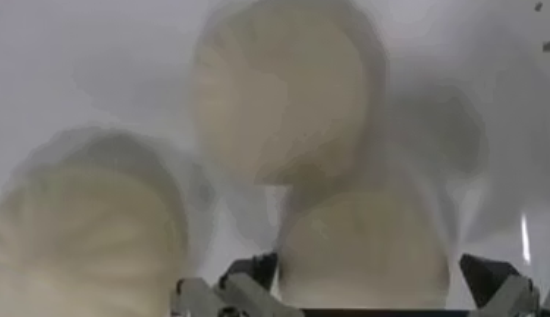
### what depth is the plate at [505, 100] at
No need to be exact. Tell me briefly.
The camera is 9 in from the plate at [505, 100].

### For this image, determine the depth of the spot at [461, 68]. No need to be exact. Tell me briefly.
Close to 9 in.

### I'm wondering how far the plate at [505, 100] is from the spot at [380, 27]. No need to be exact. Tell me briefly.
My estimate is 3 in.

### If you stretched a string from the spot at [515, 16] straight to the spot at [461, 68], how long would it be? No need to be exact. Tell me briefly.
I'd say 2 in.

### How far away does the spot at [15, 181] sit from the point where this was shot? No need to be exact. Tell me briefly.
Roughly 9 in.

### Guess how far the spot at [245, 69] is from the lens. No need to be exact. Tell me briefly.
9 in from the camera.

